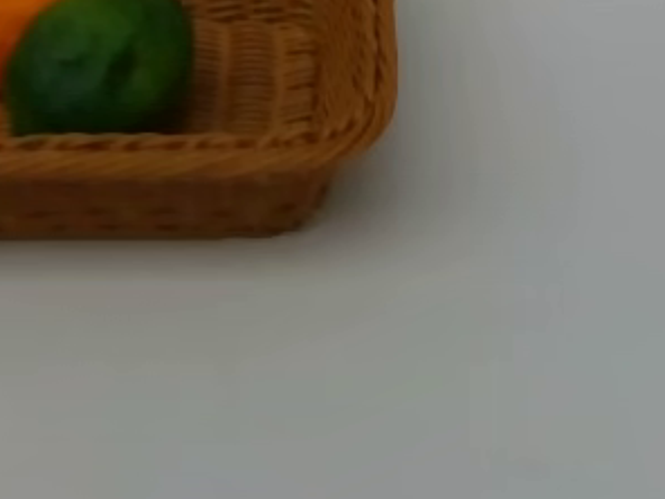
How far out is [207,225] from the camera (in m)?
0.546

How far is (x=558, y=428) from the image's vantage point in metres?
0.478

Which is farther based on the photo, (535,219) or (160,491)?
(535,219)

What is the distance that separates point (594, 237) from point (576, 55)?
0.124 m

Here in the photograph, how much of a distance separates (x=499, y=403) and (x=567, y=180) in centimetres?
12.7

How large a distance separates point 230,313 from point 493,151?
0.143m

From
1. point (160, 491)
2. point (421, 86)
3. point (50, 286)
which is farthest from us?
point (421, 86)

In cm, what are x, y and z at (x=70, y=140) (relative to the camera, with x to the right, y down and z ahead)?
(-9.5, -3.9, 50.0)

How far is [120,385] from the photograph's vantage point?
19.65 inches

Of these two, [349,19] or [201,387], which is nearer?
[201,387]

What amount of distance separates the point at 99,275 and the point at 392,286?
0.116 m

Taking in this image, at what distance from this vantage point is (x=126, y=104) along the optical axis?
21.03 inches

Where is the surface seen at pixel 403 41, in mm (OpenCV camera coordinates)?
(33, -97, 652)

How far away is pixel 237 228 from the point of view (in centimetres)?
54.9

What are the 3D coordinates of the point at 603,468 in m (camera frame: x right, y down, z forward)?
(0.092, 0.075, 0.464)

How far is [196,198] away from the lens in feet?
1.718

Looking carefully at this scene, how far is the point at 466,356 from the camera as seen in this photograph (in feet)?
1.654

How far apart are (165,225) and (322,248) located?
63 millimetres

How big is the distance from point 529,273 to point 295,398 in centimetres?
11.0

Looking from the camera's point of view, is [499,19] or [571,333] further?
[499,19]

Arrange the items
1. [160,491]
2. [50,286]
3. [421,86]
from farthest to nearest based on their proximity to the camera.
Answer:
1. [421,86]
2. [50,286]
3. [160,491]

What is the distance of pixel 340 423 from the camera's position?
1.583 feet

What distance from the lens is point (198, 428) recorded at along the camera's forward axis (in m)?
0.483
